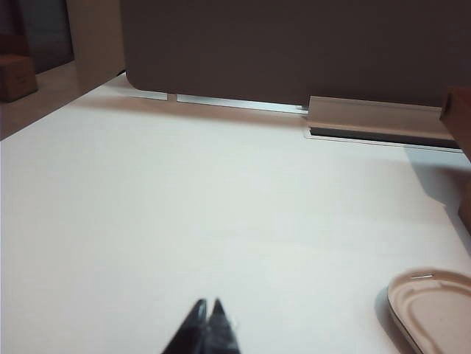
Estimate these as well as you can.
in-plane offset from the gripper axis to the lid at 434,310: Right: 6.9 in, then down: 6.3 in.
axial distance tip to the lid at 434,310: 5.3 in.
